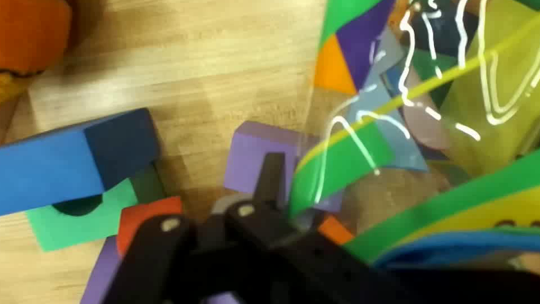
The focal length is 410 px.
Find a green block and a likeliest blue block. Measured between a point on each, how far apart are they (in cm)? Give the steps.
Green block: at (78, 221), depth ≈ 26.3 cm
Likeliest blue block: at (70, 162), depth ≈ 21.7 cm
Difference across the image ≈ 4.8 cm
Depth difference = 26.3 − 21.7 = 4.6 cm
Distance = √(difference across the image² + depth difference²) = √(4.8² + 4.6²) = 6.6 cm
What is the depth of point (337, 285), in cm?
8.0
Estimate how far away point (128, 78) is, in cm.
28.3
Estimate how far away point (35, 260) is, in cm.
31.3
